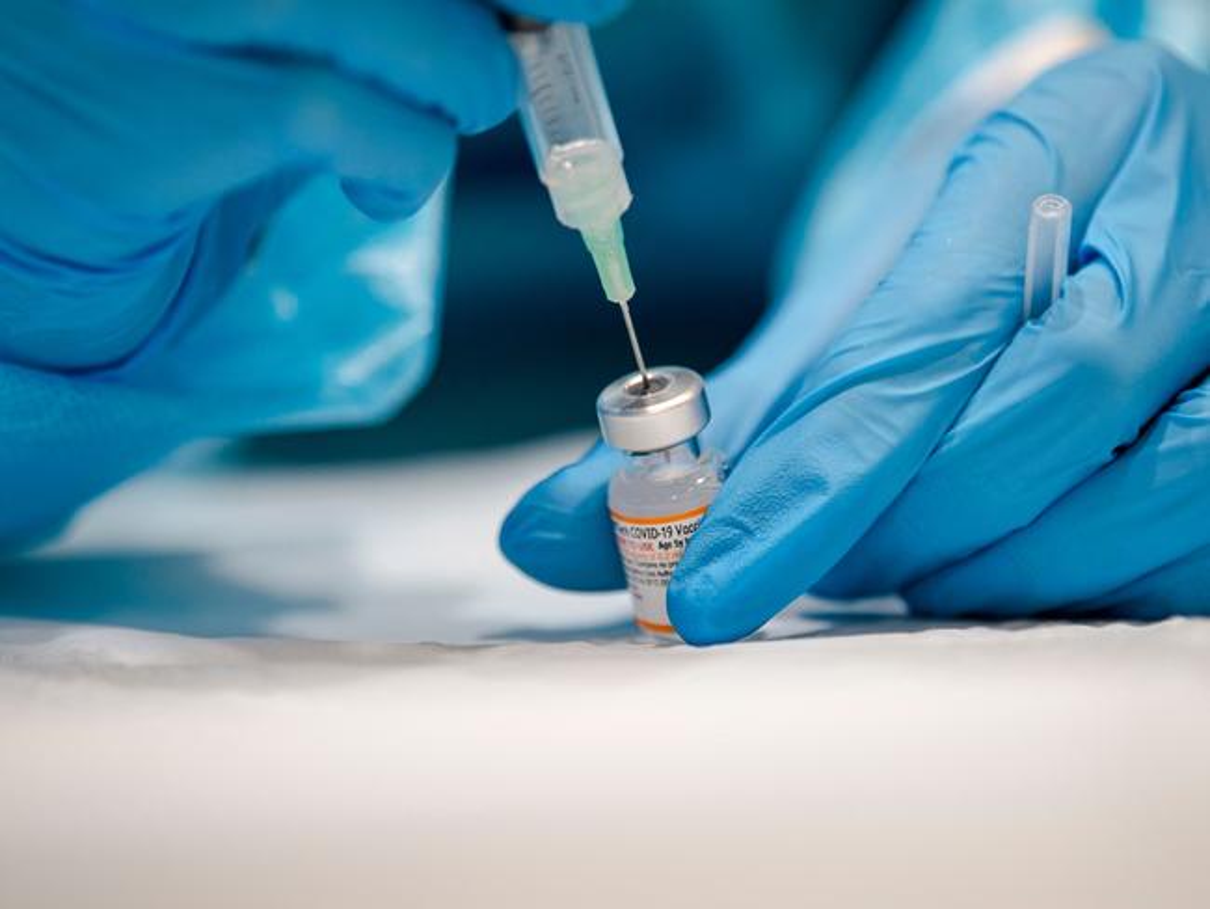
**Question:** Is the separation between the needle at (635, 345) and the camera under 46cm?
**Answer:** Yep

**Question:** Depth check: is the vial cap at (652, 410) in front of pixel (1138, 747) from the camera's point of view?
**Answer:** Nope

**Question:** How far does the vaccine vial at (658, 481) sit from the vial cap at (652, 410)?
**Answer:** My estimate is 14mm.

